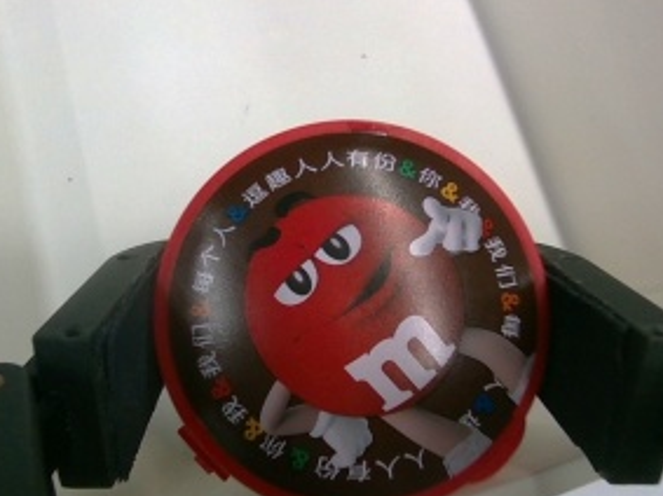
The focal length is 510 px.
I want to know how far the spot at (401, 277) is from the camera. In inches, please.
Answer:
Looks like 2.8 inches.
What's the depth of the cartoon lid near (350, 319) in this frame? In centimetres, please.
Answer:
That's 7.1 centimetres.
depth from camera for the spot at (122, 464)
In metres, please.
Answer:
Roughly 0.071 metres from the viewpoint.
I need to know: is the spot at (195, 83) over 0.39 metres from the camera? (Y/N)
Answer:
N
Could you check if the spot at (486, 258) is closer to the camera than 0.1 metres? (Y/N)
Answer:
Y
